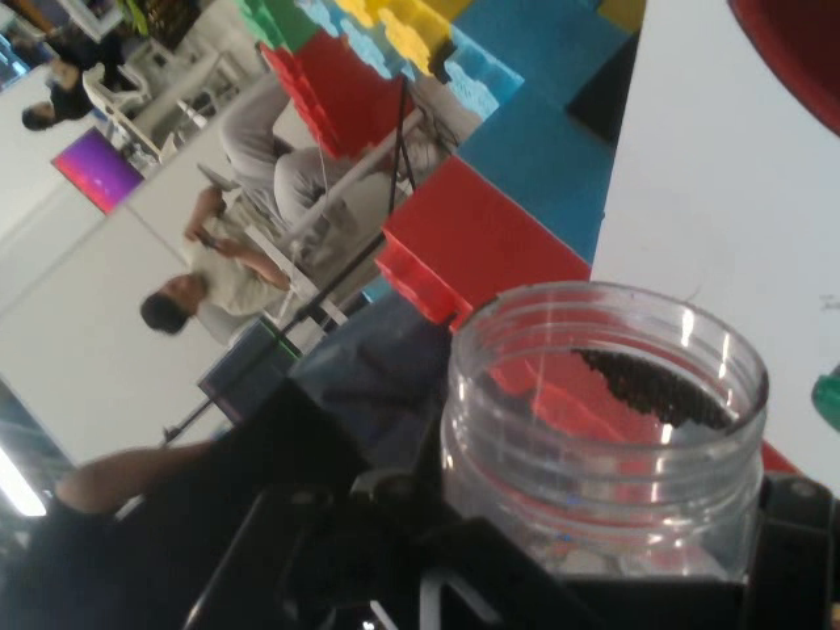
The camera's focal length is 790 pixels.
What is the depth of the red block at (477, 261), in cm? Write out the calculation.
Physical span ≈ 19.0 cm
Edge pixels: (430, 318), (521, 209)
Span in pixels = √((521 - 430)² + (318 - 209)²) = 142 px
Distance from the camera = focal length · physical span / span in pixels = 790 · 19.0 / 142 = 105.7 cm
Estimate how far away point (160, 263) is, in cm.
319.7
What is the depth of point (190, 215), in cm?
294.2
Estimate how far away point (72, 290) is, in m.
3.212
